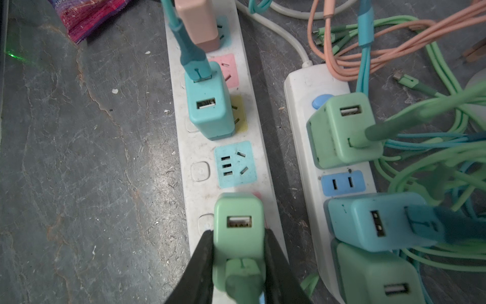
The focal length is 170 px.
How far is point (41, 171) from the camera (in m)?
0.20
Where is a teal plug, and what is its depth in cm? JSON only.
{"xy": [207, 110], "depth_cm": 11.1}
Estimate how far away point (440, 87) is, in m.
0.18
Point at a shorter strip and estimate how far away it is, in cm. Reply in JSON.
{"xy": [302, 87], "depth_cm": 15.8}
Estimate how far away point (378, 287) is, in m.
0.09
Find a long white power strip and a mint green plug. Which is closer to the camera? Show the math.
Long white power strip: pixel (184, 147), depth ≈ 15.7 cm
Mint green plug: pixel (238, 218), depth ≈ 8.6 cm
Compare the depths: 8.6 < 15.7
Closer to the camera: mint green plug
